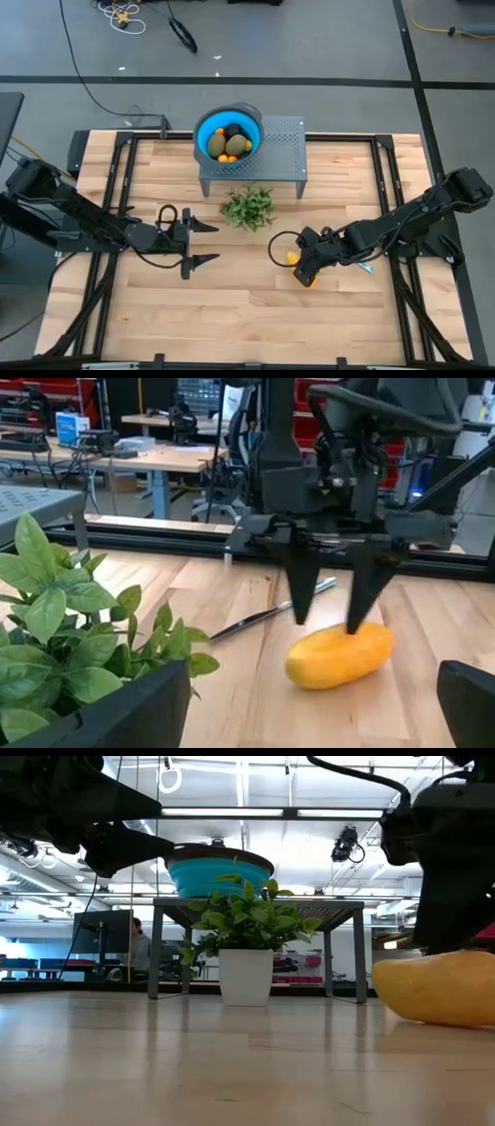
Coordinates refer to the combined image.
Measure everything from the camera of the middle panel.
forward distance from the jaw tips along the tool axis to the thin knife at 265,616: 36 cm
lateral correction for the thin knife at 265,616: Left
